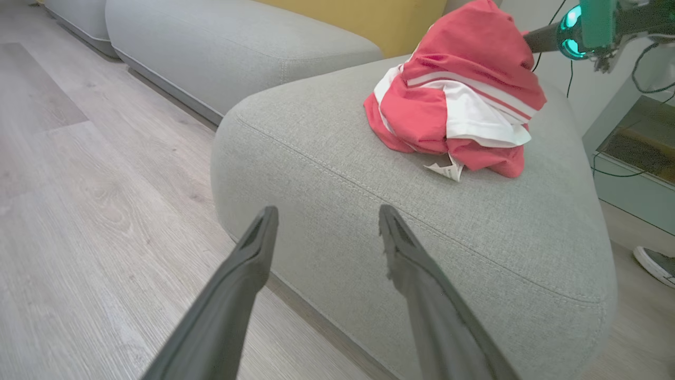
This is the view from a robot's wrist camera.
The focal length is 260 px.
Find out if pixel (567, 198) is farther than 25 inches from the camera
Answer yes or no. Answer: no
Give the 3D distance separating the yellow backrest located at (369, 16) and the red clothing located at (459, 100). Reply in plain English. Answer: Between the yellow backrest located at (369, 16) and the red clothing located at (459, 100), the distance is 35.6 inches.
Depth to the red clothing located at (459, 100), please. Reply in plain English. Answer: The depth of the red clothing located at (459, 100) is 11.2 inches.
How much more remote from the camera is pixel (104, 344) than the grey-green seat located at (337, 239)? Reply in plain English. Answer: The depth gap between the grey-green seat located at (337, 239) and the farther pixel (104, 344) is 3.6 inches.
Give me the range from the camera to the yellow backrest located at (369, 16). Reply in plain English. Answer: The distance from the camera to the yellow backrest located at (369, 16) comes out to 39.3 inches.
Report the depth value at pixel (474, 129). Reply in plain English. Answer: The camera is separated from pixel (474, 129) by 10.7 inches.
